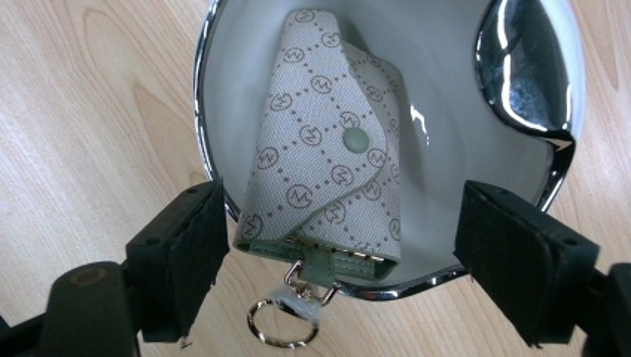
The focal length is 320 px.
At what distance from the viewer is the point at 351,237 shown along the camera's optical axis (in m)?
0.115

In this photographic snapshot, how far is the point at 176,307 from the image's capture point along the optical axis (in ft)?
0.216

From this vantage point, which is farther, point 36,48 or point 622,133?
point 622,133

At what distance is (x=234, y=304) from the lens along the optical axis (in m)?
0.202

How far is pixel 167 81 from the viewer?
0.585ft

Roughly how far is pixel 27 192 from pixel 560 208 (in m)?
0.339

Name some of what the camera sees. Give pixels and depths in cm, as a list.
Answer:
- white chrome-rimmed dish [206,112]: 11.9 cm
- small beige patterned key pouch [328,149]: 11.7 cm

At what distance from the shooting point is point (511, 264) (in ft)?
0.241

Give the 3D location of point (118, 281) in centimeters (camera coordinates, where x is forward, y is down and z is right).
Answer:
(6.1, 2.0, -3.7)

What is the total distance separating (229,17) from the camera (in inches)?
4.18

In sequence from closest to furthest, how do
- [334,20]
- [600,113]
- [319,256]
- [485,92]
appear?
[485,92]
[319,256]
[334,20]
[600,113]

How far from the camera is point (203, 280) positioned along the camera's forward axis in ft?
0.256

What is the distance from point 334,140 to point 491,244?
0.062 m

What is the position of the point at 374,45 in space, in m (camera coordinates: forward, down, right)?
(0.155, -0.064, 0.028)

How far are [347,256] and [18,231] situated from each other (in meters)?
0.184

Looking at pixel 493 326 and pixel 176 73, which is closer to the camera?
pixel 176 73

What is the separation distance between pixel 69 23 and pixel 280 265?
0.176 metres

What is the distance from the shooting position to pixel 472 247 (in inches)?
3.45
